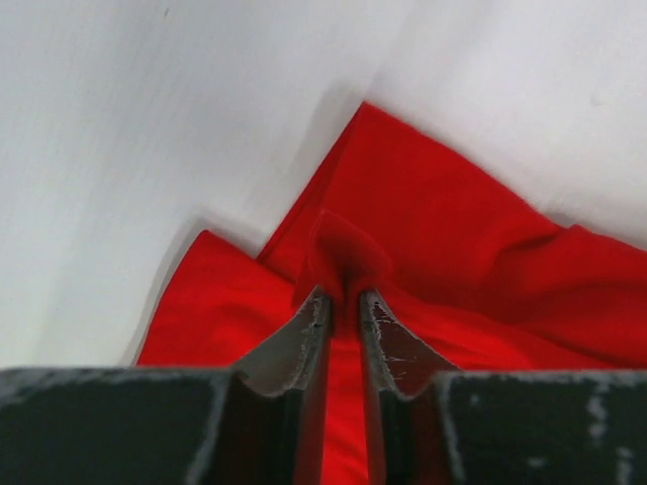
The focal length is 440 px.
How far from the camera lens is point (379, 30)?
172mm

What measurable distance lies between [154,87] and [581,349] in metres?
0.218

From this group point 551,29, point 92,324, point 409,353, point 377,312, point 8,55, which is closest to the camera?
point 409,353

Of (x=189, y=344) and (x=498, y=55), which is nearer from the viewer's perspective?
(x=498, y=55)

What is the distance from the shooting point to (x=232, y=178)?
193mm

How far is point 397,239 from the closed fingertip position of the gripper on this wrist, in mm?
51

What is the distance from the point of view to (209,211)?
198mm

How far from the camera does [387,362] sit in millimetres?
82

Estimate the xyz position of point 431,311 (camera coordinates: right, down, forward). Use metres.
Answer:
(0.049, 0.031, 0.193)

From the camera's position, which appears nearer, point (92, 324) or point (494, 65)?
point (494, 65)

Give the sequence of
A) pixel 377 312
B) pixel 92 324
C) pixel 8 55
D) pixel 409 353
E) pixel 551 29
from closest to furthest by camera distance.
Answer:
pixel 409 353 → pixel 377 312 → pixel 551 29 → pixel 8 55 → pixel 92 324

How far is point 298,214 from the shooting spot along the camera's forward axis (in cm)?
19.3

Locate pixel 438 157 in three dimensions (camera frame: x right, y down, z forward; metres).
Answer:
(0.048, -0.036, 0.180)

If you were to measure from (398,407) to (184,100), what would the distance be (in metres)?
0.174

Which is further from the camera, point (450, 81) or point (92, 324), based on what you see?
point (92, 324)

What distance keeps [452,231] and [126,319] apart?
0.160 meters

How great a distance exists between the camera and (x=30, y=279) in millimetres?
215

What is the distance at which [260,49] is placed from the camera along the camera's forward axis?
17.8 centimetres

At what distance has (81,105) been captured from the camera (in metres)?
0.191

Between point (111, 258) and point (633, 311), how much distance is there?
23.6cm

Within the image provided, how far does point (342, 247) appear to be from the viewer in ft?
0.491

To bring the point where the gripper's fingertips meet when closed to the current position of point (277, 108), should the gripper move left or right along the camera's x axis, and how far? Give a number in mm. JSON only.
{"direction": "left", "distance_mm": 27}

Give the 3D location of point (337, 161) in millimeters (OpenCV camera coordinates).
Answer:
(6, -35, 186)

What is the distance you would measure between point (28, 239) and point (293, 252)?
12.5 centimetres

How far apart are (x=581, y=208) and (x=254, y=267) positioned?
0.147 metres

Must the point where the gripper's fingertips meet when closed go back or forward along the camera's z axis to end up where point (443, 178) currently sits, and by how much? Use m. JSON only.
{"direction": "forward", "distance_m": 0.032}

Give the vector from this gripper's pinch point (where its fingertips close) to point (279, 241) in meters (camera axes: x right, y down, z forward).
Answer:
(-0.027, -0.019, 0.048)
